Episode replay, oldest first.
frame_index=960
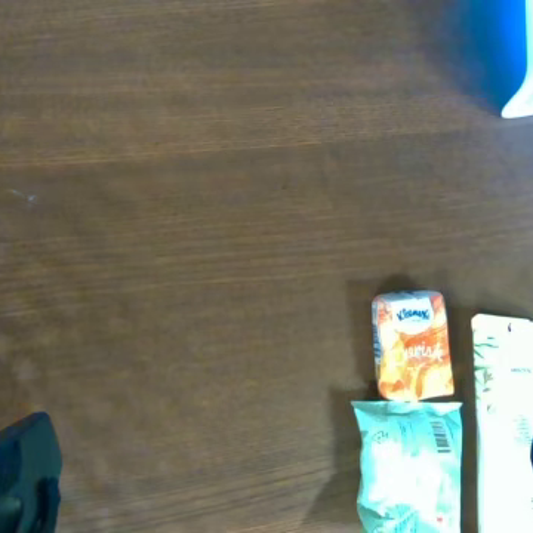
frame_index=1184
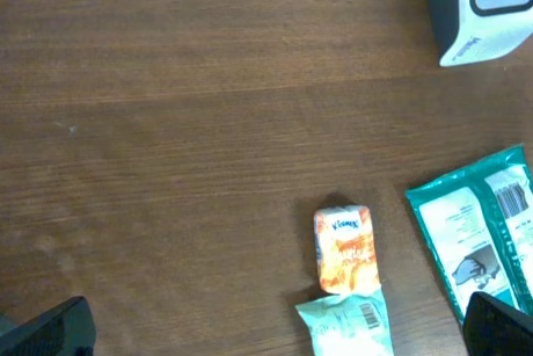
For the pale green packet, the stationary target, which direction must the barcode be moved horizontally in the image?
Left.

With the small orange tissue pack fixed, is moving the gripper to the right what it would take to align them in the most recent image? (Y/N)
Y.

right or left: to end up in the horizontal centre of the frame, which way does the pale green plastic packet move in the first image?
Left.

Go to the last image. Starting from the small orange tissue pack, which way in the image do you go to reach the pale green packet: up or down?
Down.

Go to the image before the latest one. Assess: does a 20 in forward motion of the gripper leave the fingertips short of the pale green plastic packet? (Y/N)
N.

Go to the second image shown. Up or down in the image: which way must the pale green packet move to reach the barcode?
Up.

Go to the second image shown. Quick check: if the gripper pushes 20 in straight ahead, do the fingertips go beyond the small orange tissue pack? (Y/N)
Y.

